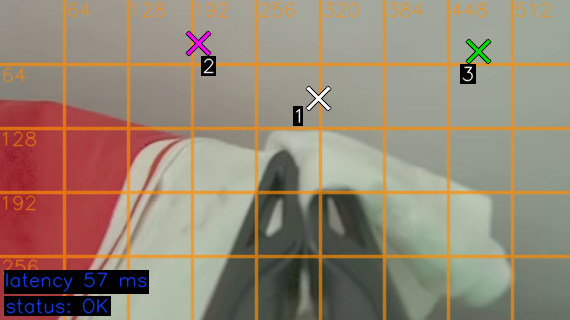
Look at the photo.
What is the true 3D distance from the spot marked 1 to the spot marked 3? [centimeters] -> Around 9.5cm
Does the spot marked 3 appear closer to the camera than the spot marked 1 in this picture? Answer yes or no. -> Yes
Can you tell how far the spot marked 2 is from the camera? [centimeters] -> Around 30.8cm
